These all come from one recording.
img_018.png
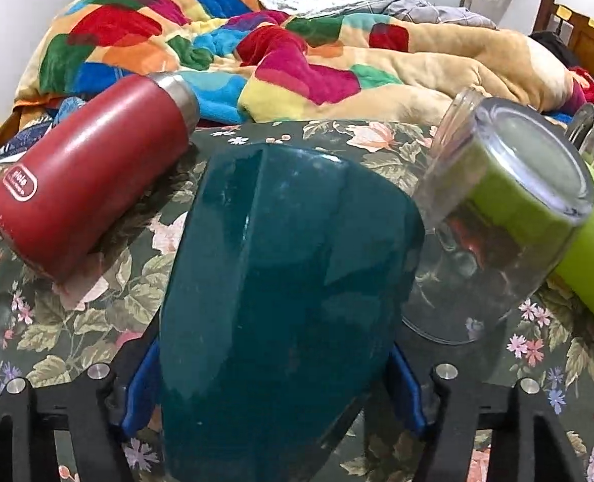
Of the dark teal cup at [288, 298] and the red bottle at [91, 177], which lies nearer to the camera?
dark teal cup
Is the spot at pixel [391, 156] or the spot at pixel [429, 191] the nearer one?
spot at pixel [429, 191]
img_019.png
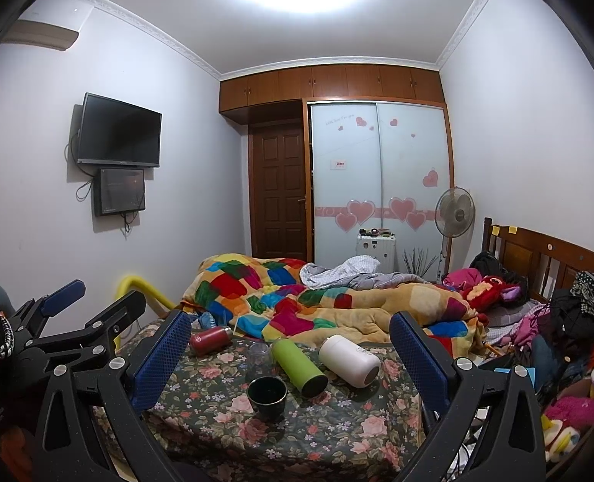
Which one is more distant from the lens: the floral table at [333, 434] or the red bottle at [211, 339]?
red bottle
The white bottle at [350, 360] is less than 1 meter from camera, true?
yes
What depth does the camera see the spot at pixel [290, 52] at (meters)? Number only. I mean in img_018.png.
0.389
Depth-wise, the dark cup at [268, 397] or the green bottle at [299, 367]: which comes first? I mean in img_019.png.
dark cup
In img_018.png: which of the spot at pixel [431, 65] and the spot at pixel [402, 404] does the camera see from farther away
spot at pixel [431, 65]
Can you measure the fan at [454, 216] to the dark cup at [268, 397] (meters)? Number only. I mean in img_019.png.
1.874
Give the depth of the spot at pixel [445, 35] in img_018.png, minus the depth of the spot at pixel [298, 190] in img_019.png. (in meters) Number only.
-2.511
